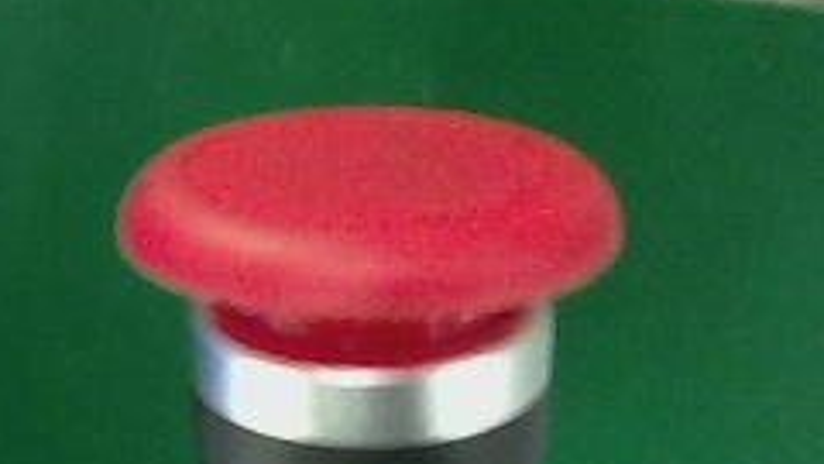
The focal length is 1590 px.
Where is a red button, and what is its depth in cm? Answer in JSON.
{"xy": [348, 235], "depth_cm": 12.9}
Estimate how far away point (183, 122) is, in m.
0.212
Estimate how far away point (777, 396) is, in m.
0.227
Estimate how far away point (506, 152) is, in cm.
14.5
